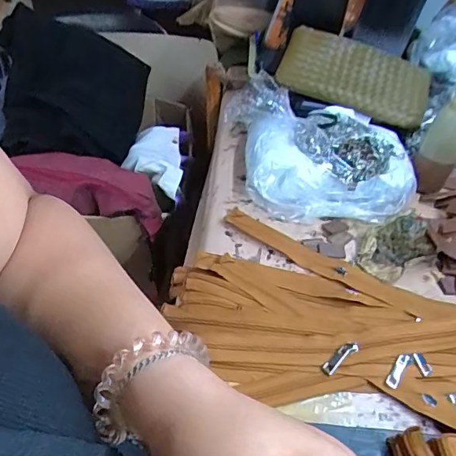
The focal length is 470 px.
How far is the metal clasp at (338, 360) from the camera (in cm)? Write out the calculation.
Edges: (323, 373), (355, 342)
Actual size ≈ 4.2 cm
Size in the image = √((355 − 323)² + (373 − 342)²) = 45 px
Depth = focal length × actual size / size in the image = 470 × 4.2 / 45 = 43.9 cm
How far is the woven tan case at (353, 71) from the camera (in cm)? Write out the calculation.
Edges: (284, 51), (427, 102)
Actual size ≈ 21.7 cm
Size in the image = √((427 − 284)² + (102 − 51)²) = 152 px
Depth = focal length × actual size / size in the image = 470 × 21.7 / 152 = 67.1 cm
